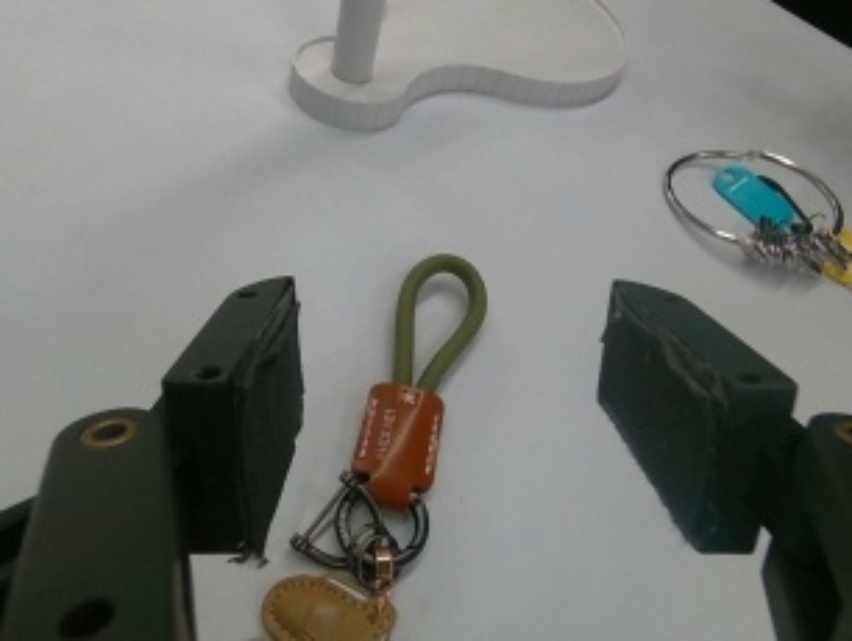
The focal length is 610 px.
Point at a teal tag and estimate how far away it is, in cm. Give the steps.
Location: (761, 202)
Opposite edges: (721, 168), (786, 225)
Apparent size = √((786 - 721)² + (225 - 168)²) = 86 px
Real size ≈ 4.6 cm
Distance from the camera = focal length × real size / apparent size = 610 × 4.6 / 86 = 32.6 cm
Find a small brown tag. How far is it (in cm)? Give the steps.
Location: (396, 452)
Opposite edges: (384, 505), (412, 389)
Apparent size = √((412 - 384)² + (505 - 389)²) = 119 px
Real size ≈ 3.9 cm
Distance from the camera = focal length × real size / apparent size = 610 × 3.9 / 119 = 20.0 cm
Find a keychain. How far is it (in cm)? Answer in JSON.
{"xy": [789, 243], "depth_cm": 30.5}
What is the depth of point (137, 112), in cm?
26.1
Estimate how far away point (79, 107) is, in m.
0.255
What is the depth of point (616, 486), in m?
0.212
